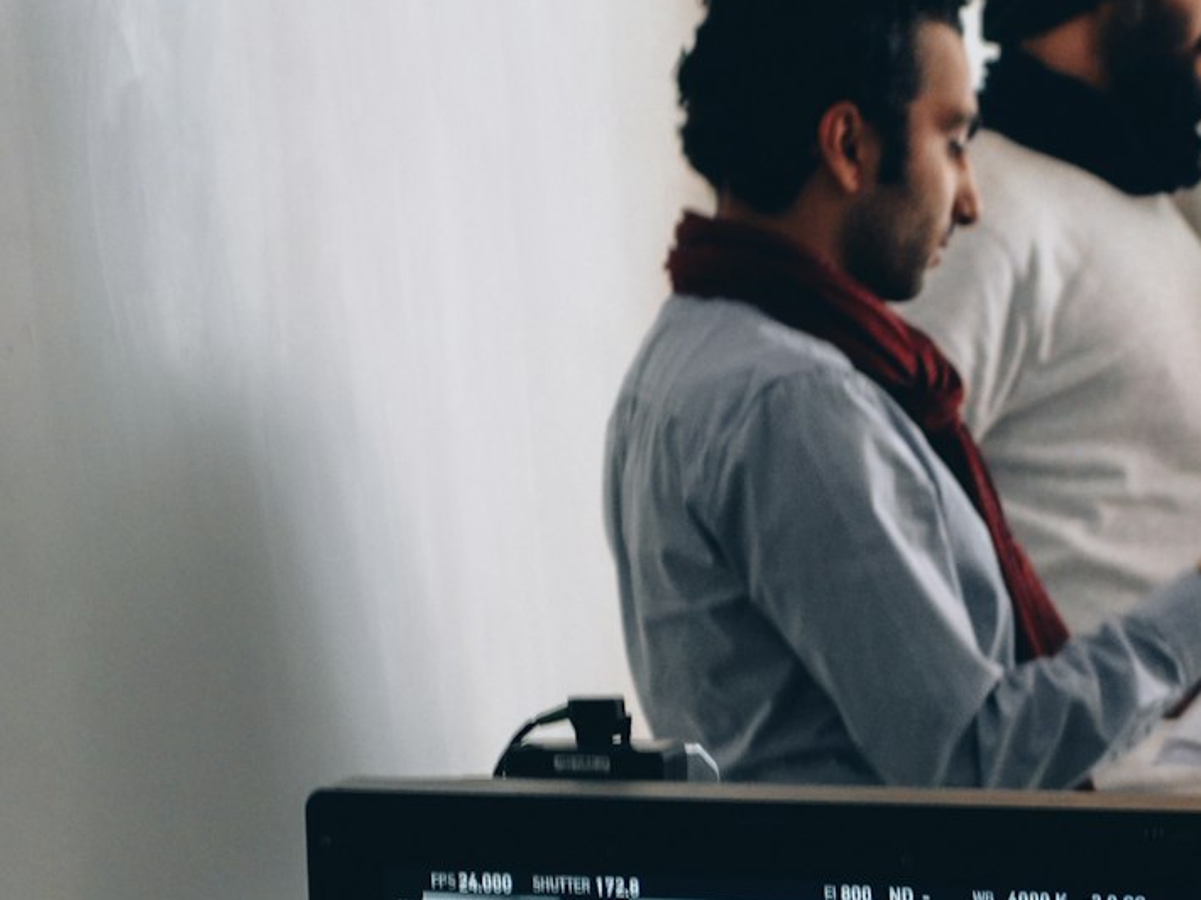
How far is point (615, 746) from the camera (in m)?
2.785
